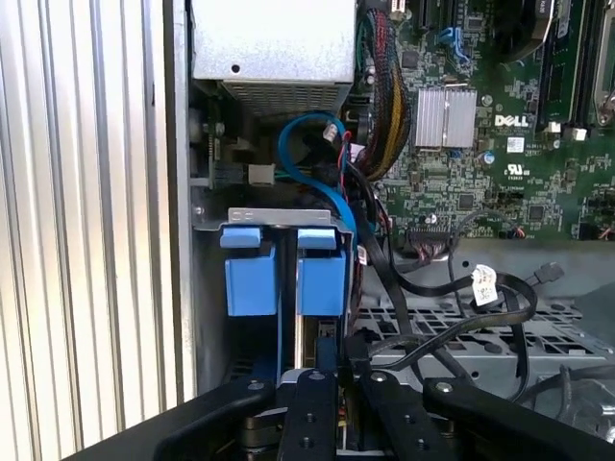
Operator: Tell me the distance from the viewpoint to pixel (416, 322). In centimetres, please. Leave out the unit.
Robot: 28.8
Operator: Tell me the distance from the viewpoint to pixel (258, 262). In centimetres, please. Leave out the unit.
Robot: 16.7
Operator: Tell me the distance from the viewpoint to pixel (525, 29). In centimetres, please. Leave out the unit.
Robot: 22.4
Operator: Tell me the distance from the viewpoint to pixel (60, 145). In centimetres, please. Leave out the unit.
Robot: 31.1
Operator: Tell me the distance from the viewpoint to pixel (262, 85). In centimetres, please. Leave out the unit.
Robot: 15.3
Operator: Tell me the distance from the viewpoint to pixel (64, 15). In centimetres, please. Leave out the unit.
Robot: 29.7
